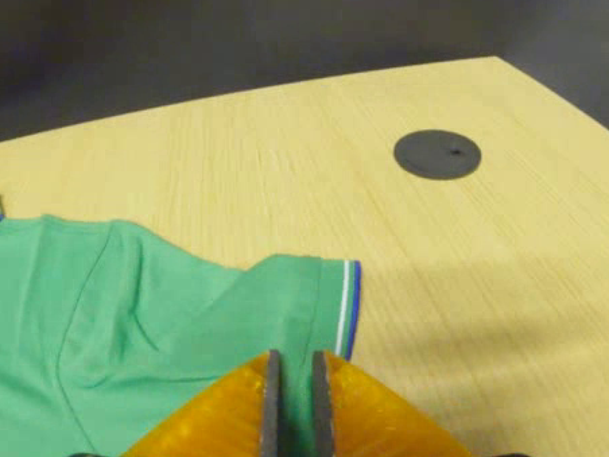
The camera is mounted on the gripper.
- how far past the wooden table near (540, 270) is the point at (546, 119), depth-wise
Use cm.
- ~9.1 cm
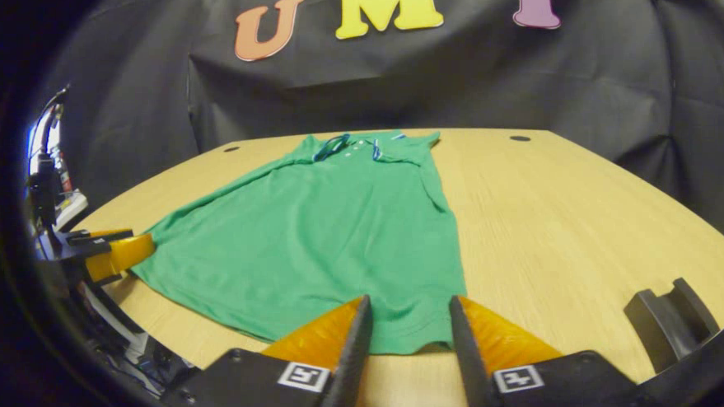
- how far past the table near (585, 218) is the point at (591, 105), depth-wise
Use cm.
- ~27.3 cm
